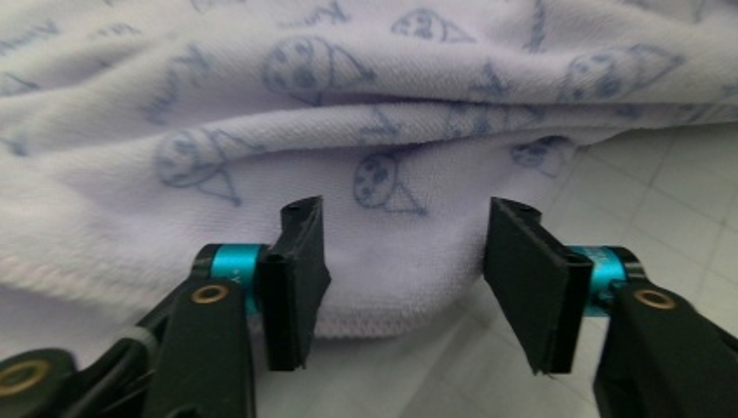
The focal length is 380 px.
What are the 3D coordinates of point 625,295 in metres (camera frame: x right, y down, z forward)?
(0.046, 0.016, 0.068)

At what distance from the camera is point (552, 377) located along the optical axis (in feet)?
0.334

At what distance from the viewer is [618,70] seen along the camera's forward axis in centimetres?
10.2

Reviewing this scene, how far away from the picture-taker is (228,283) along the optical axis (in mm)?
72

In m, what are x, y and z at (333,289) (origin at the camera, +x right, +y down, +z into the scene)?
(-0.009, 0.020, 0.092)

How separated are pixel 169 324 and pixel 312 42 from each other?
83mm

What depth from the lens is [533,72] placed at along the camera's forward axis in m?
0.103

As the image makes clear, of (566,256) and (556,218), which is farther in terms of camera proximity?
(556,218)

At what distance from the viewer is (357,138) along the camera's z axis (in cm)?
10.8

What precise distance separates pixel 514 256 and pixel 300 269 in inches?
1.84

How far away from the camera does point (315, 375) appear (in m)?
0.103

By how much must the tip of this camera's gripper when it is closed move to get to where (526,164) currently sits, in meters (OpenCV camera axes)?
(0.041, -0.022, 0.008)

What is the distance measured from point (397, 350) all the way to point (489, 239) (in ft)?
0.133

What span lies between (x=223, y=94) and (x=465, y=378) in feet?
0.364

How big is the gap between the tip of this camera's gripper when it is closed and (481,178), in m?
0.031

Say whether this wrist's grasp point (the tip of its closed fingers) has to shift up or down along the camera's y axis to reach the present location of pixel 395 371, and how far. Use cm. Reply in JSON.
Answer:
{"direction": "down", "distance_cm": 3.7}

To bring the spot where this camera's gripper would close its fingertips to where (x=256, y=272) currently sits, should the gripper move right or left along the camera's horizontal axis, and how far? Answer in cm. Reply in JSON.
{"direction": "left", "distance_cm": 3.3}

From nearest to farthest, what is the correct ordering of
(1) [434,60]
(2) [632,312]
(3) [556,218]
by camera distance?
(2) [632,312]
(1) [434,60]
(3) [556,218]

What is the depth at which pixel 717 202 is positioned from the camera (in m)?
0.128

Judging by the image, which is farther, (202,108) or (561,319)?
(202,108)

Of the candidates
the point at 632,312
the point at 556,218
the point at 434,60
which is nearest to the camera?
the point at 632,312

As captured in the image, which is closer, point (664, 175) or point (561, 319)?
point (561, 319)

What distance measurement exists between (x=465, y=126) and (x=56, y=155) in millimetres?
127

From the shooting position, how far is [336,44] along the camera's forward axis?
4.20 inches

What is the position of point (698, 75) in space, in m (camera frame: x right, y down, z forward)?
(0.092, -0.037, 0.105)

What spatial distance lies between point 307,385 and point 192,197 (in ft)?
0.206

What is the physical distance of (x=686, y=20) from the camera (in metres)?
0.115
